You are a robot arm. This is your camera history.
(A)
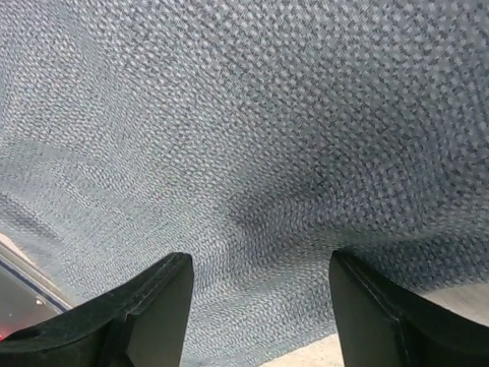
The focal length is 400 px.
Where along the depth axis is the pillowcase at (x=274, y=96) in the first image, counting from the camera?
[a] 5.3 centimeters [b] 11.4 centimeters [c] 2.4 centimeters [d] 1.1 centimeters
b
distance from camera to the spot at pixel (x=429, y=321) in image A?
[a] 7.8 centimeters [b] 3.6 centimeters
a
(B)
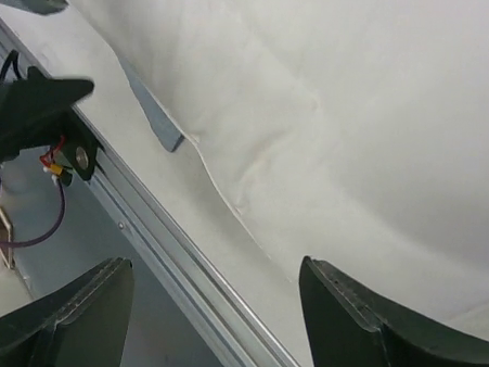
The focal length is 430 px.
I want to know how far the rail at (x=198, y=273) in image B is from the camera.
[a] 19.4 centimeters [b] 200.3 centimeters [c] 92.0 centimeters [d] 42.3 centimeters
d
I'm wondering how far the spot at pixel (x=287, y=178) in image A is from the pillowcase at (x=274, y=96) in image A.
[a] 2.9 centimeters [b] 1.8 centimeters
a
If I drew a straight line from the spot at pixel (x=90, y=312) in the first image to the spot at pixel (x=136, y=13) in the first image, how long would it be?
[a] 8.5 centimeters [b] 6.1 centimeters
a
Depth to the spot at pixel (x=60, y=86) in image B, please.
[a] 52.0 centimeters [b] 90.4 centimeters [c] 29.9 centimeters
c
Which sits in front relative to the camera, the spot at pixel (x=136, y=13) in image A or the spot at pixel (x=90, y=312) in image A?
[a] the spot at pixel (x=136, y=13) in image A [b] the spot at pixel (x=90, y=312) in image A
b
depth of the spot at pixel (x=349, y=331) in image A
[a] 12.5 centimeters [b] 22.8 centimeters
a
